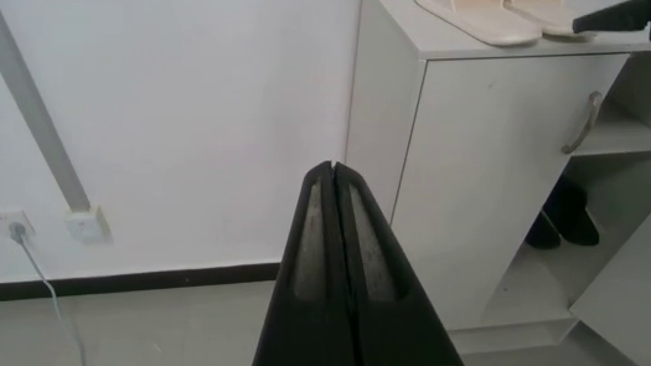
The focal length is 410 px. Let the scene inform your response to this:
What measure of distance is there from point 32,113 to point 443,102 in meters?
0.71

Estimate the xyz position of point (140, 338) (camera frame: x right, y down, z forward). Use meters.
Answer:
(-0.466, 0.391, 0.975)

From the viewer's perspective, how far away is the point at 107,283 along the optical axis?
101.1 cm

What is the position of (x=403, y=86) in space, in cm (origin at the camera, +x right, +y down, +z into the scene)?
(9.7, -12.2, 51.9)

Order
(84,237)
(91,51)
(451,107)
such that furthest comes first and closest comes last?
(84,237) > (91,51) > (451,107)

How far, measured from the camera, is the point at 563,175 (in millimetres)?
975

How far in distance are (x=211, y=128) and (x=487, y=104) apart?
51.8 centimetres

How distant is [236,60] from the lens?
0.73 m

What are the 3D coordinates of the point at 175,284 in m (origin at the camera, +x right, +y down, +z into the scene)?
(-0.406, 0.274, 1.056)

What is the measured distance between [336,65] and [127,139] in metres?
0.44

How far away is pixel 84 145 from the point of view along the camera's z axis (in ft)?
2.54

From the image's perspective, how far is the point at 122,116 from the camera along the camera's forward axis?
752 millimetres

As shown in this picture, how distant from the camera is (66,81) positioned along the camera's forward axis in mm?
694

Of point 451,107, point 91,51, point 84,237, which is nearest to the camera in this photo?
point 451,107

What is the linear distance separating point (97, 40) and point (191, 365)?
74.6cm

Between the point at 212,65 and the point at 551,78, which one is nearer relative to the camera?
the point at 551,78

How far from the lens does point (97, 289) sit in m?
1.02

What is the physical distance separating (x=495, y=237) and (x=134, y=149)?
0.71 metres

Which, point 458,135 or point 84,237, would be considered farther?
point 84,237

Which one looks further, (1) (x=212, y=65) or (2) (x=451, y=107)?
(1) (x=212, y=65)

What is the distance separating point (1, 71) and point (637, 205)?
3.896ft

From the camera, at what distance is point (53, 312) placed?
0.99 m

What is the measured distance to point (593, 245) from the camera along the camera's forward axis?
85.6 centimetres
